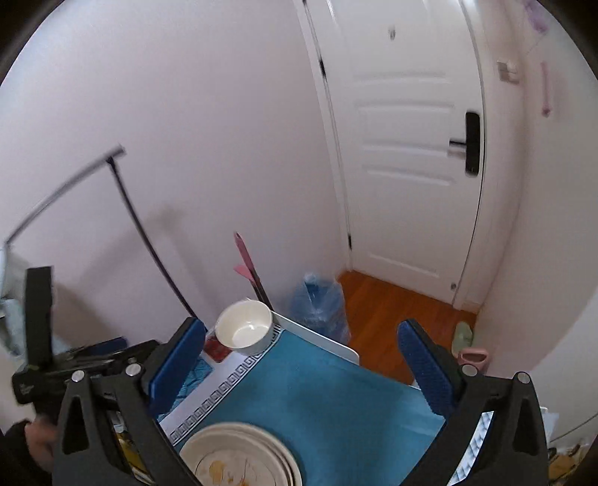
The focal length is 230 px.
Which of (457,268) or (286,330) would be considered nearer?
(286,330)

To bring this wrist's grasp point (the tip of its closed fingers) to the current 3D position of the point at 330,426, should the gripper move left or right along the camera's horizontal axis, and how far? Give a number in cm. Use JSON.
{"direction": "right", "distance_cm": 5.0}

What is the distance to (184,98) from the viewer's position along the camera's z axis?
572 mm

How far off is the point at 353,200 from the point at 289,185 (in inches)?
17.71

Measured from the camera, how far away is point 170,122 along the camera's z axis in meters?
0.574

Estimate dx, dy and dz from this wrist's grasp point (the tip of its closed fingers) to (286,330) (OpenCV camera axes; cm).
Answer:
(-2.1, 11.8, 31.7)

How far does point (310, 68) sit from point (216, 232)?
92.1 cm

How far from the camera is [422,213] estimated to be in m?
1.057

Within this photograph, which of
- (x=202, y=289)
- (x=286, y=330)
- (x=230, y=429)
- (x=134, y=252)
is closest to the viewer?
(x=230, y=429)

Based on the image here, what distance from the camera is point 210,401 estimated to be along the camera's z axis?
1.103ft

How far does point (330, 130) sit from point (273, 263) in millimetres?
756

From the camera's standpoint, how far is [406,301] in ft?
4.325

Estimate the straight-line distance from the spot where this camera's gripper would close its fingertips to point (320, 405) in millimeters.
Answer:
268

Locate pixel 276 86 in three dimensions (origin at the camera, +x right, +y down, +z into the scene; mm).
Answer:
(-85, -715, 811)

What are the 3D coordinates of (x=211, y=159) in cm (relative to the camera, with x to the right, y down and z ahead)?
(-29.9, -33.0, 73.4)

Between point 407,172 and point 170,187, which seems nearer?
point 170,187

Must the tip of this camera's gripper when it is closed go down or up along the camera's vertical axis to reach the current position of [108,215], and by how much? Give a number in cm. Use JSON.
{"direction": "up", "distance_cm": 14.7}

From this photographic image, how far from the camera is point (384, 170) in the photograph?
1.062 meters

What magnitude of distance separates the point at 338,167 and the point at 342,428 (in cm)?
122.0

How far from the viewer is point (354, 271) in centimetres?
163.9

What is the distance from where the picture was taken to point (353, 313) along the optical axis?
52.52 inches

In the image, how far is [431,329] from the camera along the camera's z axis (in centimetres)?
110.9

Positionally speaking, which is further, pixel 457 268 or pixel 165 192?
pixel 457 268

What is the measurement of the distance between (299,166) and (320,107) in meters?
0.360

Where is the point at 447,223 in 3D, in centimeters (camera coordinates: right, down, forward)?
(76.0, -15.0, 98.4)

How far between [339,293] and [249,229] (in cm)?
48.1

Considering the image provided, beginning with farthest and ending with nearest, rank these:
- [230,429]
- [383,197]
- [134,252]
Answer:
[383,197], [134,252], [230,429]
